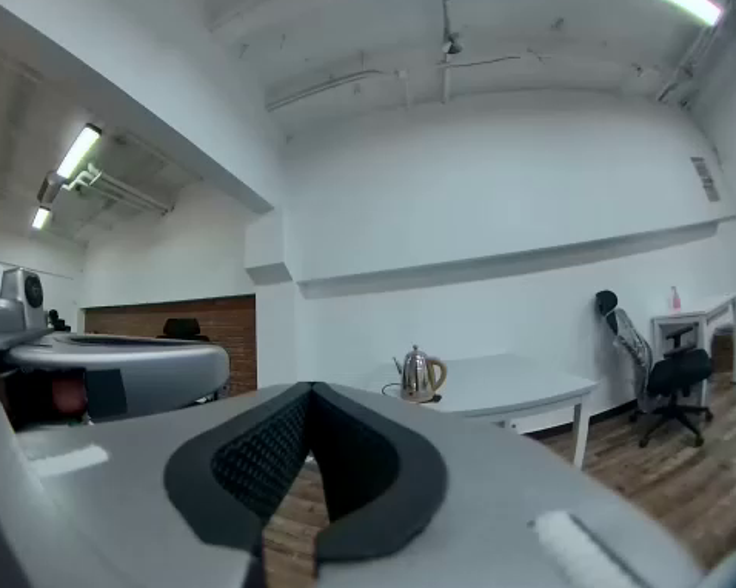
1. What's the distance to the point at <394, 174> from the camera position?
around 184.5 centimetres
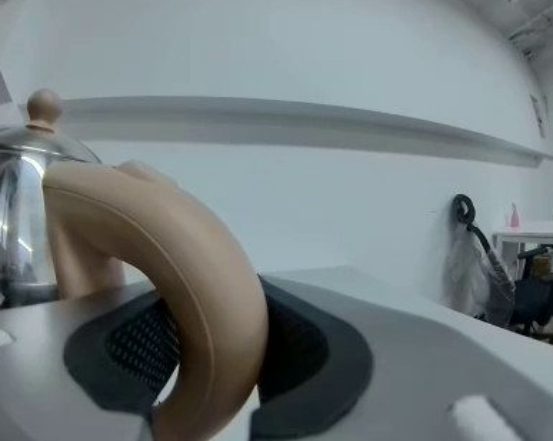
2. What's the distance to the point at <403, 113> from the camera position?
around 97.9 centimetres
